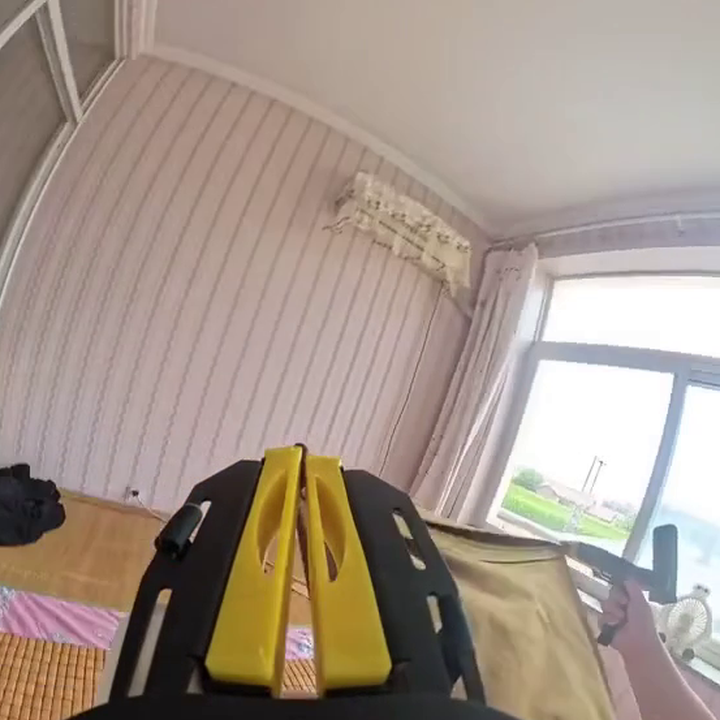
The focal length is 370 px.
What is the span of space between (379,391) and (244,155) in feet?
5.984

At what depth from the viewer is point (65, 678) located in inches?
19.48

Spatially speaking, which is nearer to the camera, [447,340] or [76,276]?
[76,276]

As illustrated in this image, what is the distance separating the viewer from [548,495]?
7.181 feet

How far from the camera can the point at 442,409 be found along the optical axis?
2792mm

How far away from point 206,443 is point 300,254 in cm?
131.8

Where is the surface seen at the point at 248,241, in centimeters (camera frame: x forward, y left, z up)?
(216.1, 65.8, 74.6)

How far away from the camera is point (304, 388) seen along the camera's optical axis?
2334mm

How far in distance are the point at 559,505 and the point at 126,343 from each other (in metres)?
2.831

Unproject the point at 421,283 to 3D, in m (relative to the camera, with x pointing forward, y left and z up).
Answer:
(2.772, -0.461, 0.583)

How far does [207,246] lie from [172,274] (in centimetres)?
26.4

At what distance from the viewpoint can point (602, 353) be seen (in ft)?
7.673

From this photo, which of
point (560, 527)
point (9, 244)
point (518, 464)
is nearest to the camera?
point (9, 244)

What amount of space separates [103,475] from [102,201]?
5.281ft

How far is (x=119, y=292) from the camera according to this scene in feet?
5.855

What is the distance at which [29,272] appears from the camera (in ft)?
4.936

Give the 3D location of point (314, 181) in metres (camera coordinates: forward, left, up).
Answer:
(2.369, 0.272, 1.213)

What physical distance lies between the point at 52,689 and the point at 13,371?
1720 mm

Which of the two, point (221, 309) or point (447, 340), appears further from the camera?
point (447, 340)

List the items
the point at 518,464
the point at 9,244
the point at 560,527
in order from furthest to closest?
the point at 518,464, the point at 560,527, the point at 9,244

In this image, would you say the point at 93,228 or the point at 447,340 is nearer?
the point at 93,228

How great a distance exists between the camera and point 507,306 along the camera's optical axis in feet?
9.067

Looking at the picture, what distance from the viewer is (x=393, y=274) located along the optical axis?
2656 millimetres
